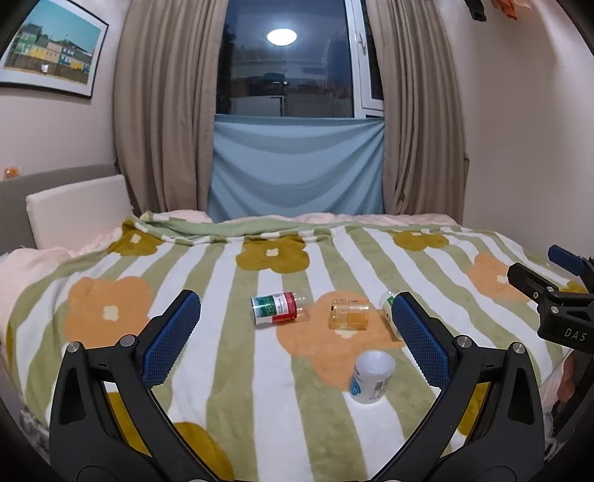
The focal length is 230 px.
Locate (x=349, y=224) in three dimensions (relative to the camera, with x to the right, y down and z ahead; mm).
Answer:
(217, -14, 923)

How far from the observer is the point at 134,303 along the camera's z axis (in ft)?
1.40

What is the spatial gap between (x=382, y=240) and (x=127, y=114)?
54.85 inches

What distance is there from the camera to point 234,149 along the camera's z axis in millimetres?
1211

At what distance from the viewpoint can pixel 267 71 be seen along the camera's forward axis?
1.16m

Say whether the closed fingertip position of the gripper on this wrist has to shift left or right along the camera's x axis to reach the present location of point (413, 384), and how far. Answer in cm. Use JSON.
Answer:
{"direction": "right", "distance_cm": 19.1}

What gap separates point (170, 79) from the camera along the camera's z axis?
0.84 m

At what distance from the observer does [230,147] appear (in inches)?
47.33

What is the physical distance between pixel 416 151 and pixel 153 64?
1.58 metres

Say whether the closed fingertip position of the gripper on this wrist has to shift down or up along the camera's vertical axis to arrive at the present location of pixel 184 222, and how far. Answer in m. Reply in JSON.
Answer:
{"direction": "up", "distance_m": 0.059}

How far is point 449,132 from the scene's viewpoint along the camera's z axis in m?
1.14

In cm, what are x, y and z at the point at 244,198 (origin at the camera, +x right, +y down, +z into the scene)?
(-30.2, -17.2, 131.2)

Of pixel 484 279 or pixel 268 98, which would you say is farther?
pixel 268 98

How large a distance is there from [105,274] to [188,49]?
1.12 metres

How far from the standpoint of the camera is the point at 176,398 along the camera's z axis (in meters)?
0.24

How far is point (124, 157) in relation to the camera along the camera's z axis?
926 millimetres

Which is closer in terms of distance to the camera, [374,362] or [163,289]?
[374,362]

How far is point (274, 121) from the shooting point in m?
1.20

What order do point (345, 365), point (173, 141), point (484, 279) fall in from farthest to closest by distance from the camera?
point (173, 141) → point (484, 279) → point (345, 365)

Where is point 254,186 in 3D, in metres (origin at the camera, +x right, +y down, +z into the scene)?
(-0.242, -0.242, 1.293)

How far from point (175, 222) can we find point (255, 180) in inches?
22.80

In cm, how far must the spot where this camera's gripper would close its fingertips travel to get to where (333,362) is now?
29.9

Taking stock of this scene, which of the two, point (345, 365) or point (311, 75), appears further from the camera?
point (311, 75)

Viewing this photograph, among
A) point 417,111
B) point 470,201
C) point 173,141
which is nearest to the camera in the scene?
point 173,141

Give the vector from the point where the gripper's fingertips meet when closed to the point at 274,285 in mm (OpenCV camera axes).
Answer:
(-58, 119, 471)

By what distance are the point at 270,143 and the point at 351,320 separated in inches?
42.61

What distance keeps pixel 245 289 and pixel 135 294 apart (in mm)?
298
